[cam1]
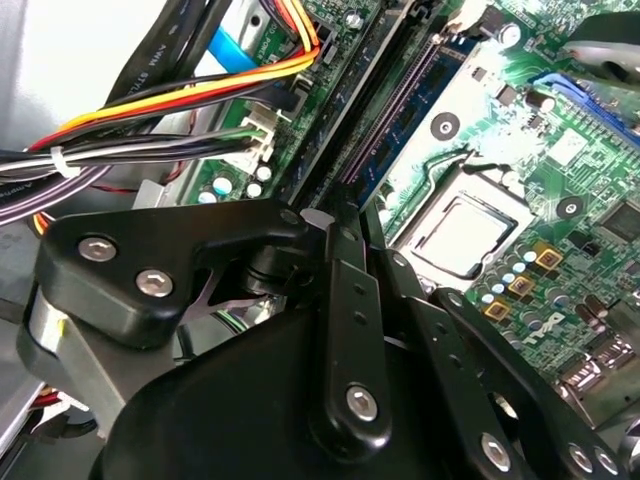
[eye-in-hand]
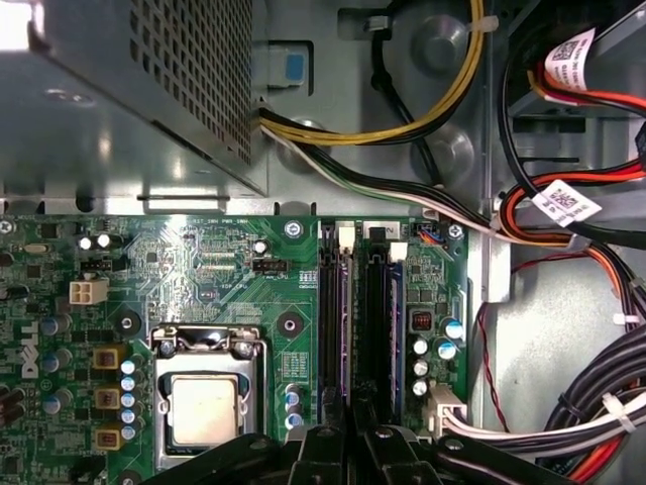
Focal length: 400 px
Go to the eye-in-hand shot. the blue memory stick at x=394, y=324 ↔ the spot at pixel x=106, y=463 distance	14.9 cm
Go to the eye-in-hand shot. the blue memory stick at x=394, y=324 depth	16.2 cm
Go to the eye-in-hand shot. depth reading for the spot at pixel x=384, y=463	8.2 cm
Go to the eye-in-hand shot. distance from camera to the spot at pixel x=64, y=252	18.2 cm
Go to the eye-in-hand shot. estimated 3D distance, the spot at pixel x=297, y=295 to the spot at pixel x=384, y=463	10.4 cm
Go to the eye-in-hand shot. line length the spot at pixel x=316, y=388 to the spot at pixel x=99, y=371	10.0 cm
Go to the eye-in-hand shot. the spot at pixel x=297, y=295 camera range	18.0 cm
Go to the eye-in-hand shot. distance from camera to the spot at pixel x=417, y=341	17.0 cm
